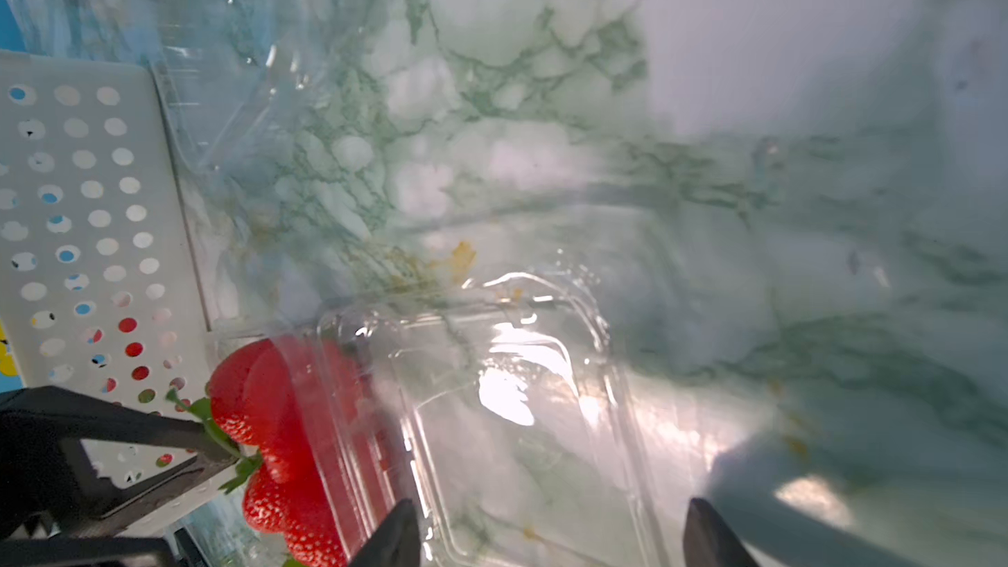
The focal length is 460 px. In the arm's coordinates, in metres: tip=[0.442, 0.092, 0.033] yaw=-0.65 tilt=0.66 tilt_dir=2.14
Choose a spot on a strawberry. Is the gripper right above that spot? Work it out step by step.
Strawberry: at (228, 380)
Going straight down, the gripper lands at: (588, 470)
Error right in the picture: about -0.132 m
Error up in the picture: about -0.007 m (as if seen from straight overhead; perspective puts the point's pixel above the landing spot)
Picture right, in the arm's axes = (cos(yaw), sin(yaw)) = (cos(-0.65), sin(-0.65)) = (0.796, -0.605)
Picture up, in the arm's axes = (-sin(yaw), cos(yaw)) = (0.605, 0.796)
Move = error right * picture right + error up * picture up = -0.132 * (0.796, -0.605) + (-0.007) * (0.605, 0.796) = (-0.109, 0.074) m
New position = tip + move = (0.442, 0.092) + (-0.109, 0.074) = (0.333, 0.166) m
Length of the move = sqrt((-0.109)^2 + 0.074^2) = 0.132 m
Lined up (within 0.02 m)? 0.132 >= 0.02, so no
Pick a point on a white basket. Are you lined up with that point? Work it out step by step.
White basket: at (48, 129)
Going straight down, the gripper lands at: (588, 470)
Error right in the picture: about -0.262 m
Error up in the picture: about 0.073 m
Picture right, in the arm's axes = (cos(yaw), sin(yaw)) = (cos(-0.65), sin(-0.65)) = (0.796, -0.605)
Picture up, in the arm's axes = (-sin(yaw), cos(yaw)) = (0.605, 0.796)
Move = error right * picture right + error up * picture up = -0.262 * (0.796, -0.605) + 0.073 * (0.605, 0.796) = (-0.164, 0.217) m
New position = tip + move = (0.442, 0.092) + (-0.164, 0.217) = (0.278, 0.309) m
Length of the move = sqrt((-0.164)^2 + 0.217^2) = 0.272 m
Lined up (within 0.02 m)? 0.272 >= 0.02, so no
